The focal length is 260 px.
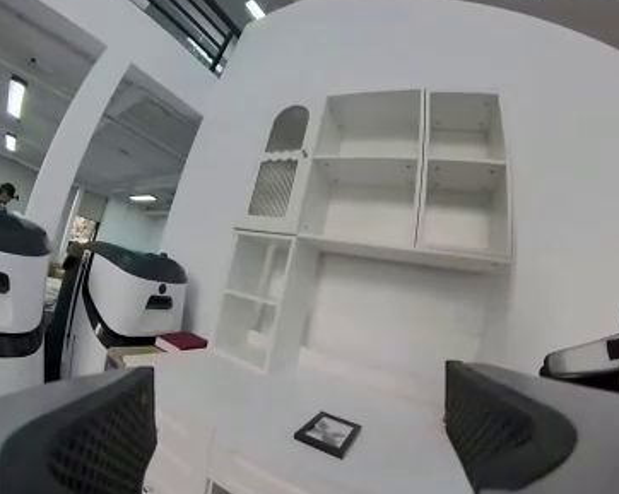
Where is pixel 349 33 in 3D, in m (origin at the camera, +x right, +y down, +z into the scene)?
(0.280, -1.457, 1.450)

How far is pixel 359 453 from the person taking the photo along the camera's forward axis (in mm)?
450

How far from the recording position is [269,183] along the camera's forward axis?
99.6 cm

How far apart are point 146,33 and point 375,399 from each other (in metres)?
2.620

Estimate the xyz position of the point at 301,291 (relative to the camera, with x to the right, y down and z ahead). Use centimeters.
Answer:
(-3.0, 17.3, 99.0)

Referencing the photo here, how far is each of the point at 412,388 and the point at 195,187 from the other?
1776 millimetres

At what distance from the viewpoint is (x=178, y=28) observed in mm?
1759

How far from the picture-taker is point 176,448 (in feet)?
1.582

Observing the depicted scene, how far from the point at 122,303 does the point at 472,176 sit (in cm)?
152.7

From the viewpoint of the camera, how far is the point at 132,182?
13.948ft

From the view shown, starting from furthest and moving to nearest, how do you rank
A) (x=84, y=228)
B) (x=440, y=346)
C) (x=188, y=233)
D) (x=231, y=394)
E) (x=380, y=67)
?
(x=84, y=228) > (x=188, y=233) > (x=380, y=67) > (x=440, y=346) > (x=231, y=394)

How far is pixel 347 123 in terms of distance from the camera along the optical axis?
1.138 metres

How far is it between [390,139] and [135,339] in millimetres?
1520

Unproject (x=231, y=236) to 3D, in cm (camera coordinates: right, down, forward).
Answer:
(-45.1, -5.9, 145.4)

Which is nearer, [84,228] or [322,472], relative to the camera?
[322,472]

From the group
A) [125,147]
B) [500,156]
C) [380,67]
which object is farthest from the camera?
[125,147]

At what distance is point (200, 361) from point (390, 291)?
0.758 metres

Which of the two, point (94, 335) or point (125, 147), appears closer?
point (94, 335)

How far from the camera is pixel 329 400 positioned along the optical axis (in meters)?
0.707

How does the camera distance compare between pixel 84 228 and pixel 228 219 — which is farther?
pixel 84 228

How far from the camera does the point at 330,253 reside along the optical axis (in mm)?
1169

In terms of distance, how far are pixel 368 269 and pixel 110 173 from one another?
5152 millimetres

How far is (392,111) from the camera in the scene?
994 mm
